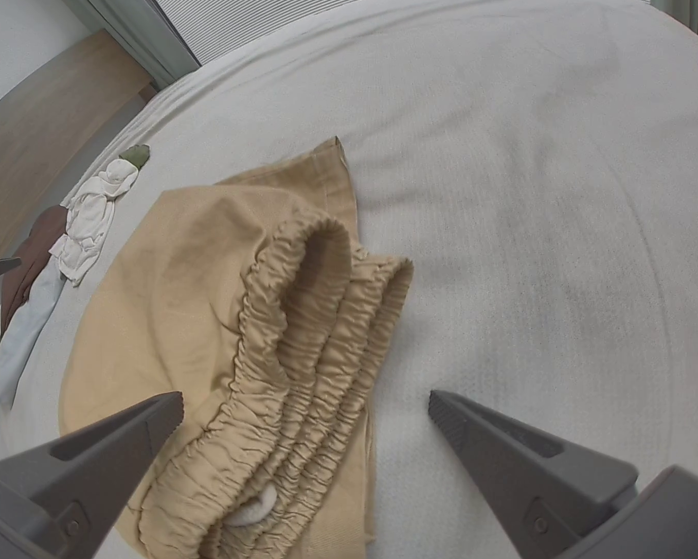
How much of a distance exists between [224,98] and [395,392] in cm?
53.6

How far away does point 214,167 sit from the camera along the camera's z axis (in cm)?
26.0

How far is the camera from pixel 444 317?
0.113m

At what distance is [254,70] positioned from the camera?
0.425 metres

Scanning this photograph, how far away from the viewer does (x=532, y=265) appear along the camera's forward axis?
109 millimetres

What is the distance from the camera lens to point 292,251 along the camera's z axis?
89 millimetres

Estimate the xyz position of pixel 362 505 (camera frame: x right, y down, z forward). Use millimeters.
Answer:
(8, 86, 86)

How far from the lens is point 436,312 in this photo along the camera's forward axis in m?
0.115

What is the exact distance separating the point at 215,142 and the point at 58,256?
358 mm

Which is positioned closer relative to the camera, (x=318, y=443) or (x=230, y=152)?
(x=318, y=443)

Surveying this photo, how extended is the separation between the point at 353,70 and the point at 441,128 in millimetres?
189

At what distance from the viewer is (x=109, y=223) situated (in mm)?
314

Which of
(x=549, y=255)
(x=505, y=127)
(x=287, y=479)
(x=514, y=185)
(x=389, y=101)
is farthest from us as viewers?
(x=389, y=101)

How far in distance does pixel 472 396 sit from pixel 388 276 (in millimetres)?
56

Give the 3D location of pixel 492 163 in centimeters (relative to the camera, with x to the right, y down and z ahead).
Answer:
(8.6, -6.6, 14.2)

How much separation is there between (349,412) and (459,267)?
0.256 feet

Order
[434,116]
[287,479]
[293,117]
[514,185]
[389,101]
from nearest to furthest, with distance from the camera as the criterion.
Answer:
[287,479]
[514,185]
[434,116]
[389,101]
[293,117]

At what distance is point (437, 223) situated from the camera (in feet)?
0.444

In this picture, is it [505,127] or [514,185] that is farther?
[505,127]

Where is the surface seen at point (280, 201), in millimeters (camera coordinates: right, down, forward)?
(-37, -43, 139)

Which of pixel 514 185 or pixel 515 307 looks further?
pixel 514 185

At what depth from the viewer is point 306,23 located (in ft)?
1.934

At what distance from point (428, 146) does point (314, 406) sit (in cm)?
16.5
